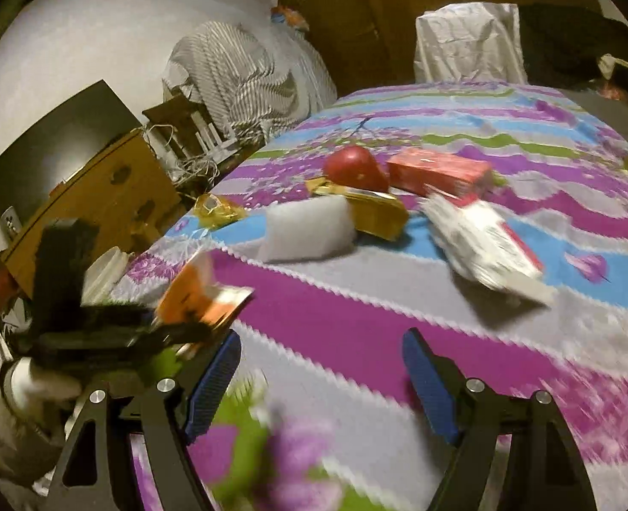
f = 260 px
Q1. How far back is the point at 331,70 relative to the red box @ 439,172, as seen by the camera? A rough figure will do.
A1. 1925 mm

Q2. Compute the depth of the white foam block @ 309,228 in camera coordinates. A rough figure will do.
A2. 226 mm

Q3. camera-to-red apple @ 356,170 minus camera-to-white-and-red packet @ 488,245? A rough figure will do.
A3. 126 mm

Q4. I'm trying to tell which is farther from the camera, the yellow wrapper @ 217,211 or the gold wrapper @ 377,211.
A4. the yellow wrapper

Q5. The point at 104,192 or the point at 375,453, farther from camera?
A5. the point at 104,192

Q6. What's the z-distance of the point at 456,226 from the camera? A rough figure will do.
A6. 173 mm

